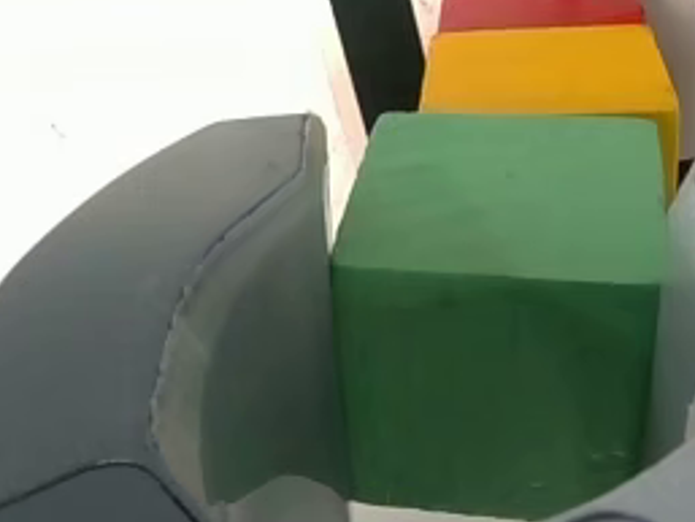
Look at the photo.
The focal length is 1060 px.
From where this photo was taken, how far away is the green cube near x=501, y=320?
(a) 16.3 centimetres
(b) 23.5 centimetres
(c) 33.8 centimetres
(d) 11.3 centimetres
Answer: d
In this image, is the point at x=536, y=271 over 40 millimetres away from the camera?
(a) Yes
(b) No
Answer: a
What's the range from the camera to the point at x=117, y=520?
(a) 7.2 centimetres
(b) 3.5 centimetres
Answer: a
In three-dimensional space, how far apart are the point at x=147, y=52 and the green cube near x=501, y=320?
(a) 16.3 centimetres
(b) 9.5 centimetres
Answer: a
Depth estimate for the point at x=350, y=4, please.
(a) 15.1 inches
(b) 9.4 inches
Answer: b
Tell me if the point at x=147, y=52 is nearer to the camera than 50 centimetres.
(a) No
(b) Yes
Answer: b
